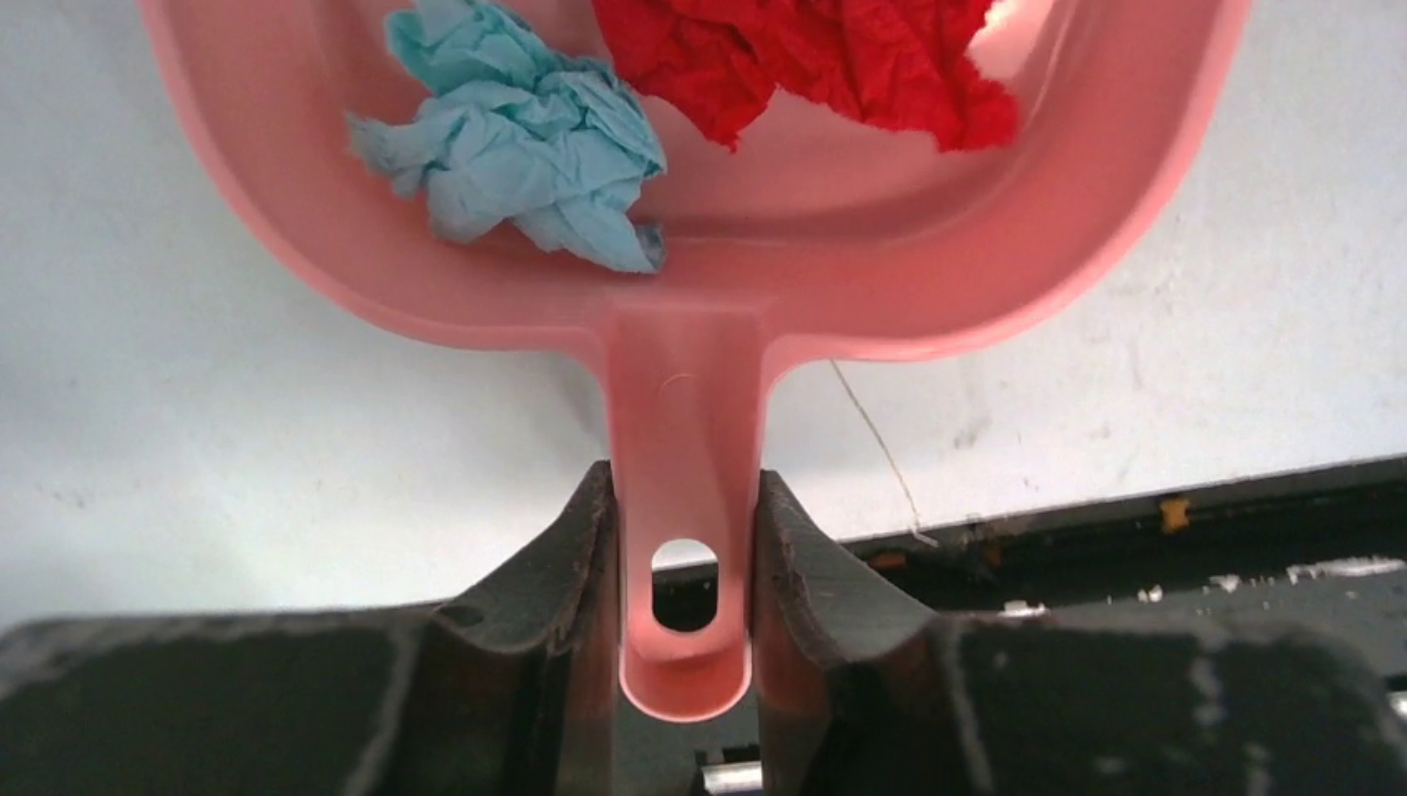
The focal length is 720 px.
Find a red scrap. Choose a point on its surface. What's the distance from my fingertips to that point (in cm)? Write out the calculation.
Where the fingertips would meet: pixel (699, 486), depth ≈ 14.9 cm
Red scrap: pixel (866, 57), depth ≈ 11.2 cm
Forward = object depth - fingertip depth = 11.2 - 14.9 = -3.7 cm
Right of the fingertips ≈ 2.7 cm
Down from the fingertips ≈ -7.2 cm
Total distance = √(forward² + right² + down²) = √((-3.7)² + 2.7² + (-7.2)²) = 8.5 cm
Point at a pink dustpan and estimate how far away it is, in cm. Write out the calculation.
Location: (866, 247)
Edges: (696, 131), (696, 718)
Apparent size = 718 - 131 = 587 px
Real size ≈ 10.7 cm
Distance = focal length × real size / apparent size = 720 × 10.7 / 587 = 13.1 cm
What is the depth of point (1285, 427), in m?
0.151
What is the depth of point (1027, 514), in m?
0.165
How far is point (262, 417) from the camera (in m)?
0.156
